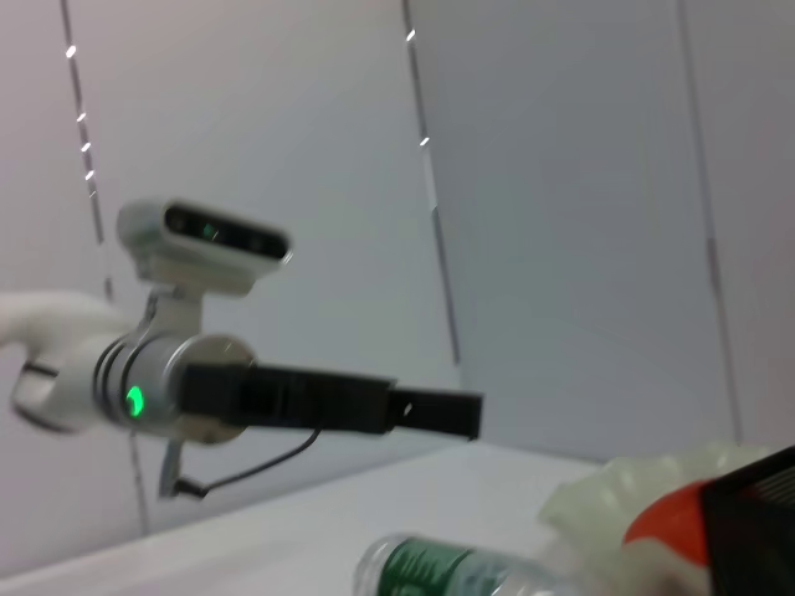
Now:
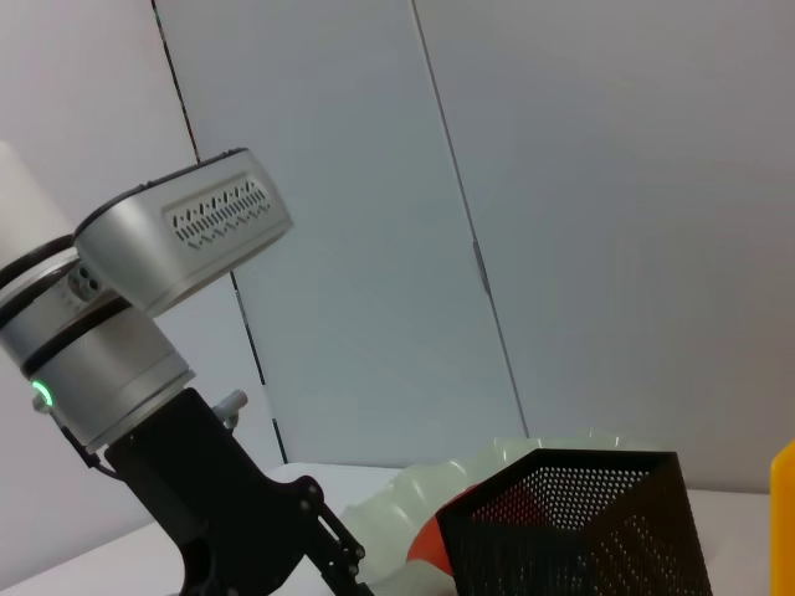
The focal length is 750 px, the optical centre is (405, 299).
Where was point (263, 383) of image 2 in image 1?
[458, 361]
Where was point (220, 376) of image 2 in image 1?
[421, 349]
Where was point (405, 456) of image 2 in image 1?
[601, 450]
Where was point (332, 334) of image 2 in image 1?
[537, 321]
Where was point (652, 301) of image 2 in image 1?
out of view
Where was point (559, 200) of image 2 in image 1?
out of view
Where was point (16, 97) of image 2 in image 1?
[275, 75]
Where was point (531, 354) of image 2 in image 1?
[760, 362]
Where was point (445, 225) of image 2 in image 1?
[678, 221]
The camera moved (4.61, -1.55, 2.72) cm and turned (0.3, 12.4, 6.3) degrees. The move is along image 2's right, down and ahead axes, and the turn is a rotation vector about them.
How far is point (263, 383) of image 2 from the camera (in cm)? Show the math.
In image 1: (458, 361)
Lens distortion: small
With the camera's turn undone = (458, 361) rotated by (-0.3, -12.4, -6.3) degrees = (302, 368)
Parallax in x = 302 − 263 = 39 px
Pixels from centre = 302 − 405 = -103 px
Depth = (focal length × move right − pixels from centre × move ahead) / parallax = (750 × 4.61 − (-103) × 2.72) / 39 = (3457.5 − (-280.16)) / 39 = 3737.66 / 39 = 95.8 cm
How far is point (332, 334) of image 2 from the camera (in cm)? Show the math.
In image 1: (537, 321)
Lens distortion: small
With the camera's turn undone = (537, 321) rotated by (-0.3, -12.4, -6.3) degrees = (375, 319)
Parallax in x = 375 − 332 = 43 px
Pixels from centre = 375 − 405 = -30 px
Depth = (focal length × move right − pixels from centre × move ahead) / parallax = (750 × 4.61 − (-30) × 2.72) / 43 = (3457.5 − (-81.6)) / 43 = 3539.1 / 43 = 82.3 cm
